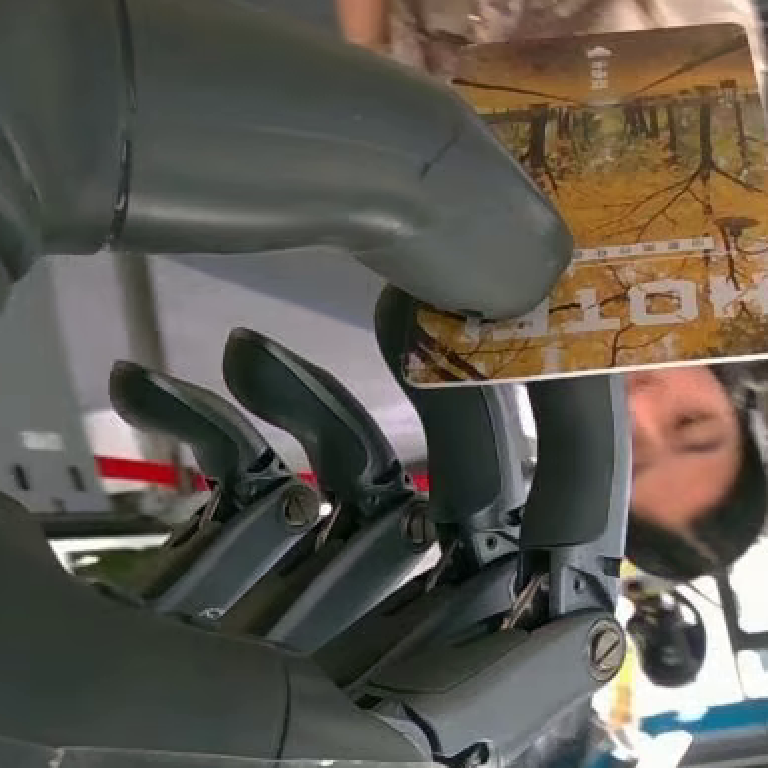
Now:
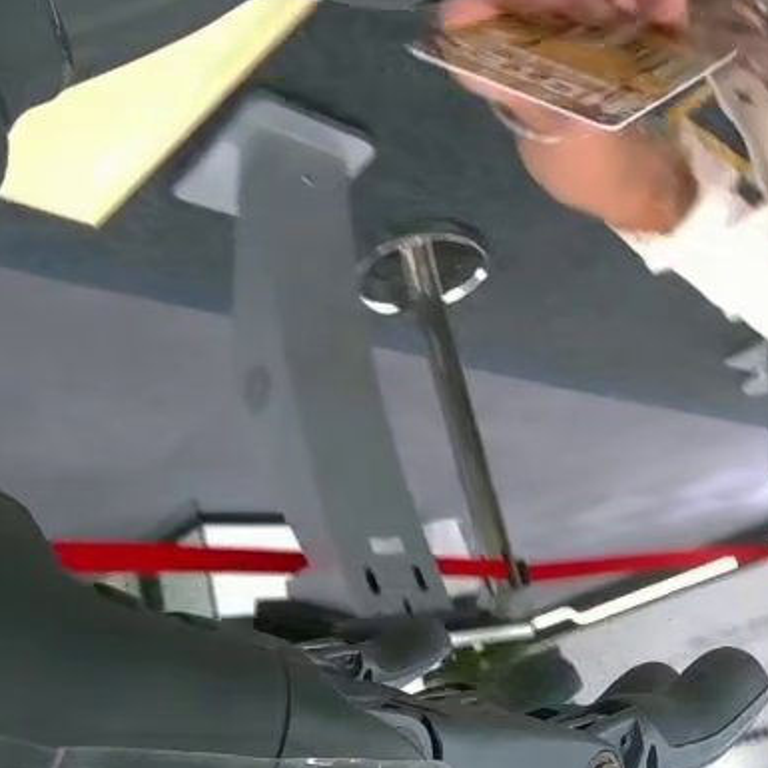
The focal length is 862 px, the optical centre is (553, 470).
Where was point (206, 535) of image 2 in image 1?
out of view
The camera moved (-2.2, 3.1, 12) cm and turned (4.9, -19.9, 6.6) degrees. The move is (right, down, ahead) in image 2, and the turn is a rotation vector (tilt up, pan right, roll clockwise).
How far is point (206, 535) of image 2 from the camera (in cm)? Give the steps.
Same point in image 1: out of view, so can't triangulate
Depth by eye ≈ 284.2 cm
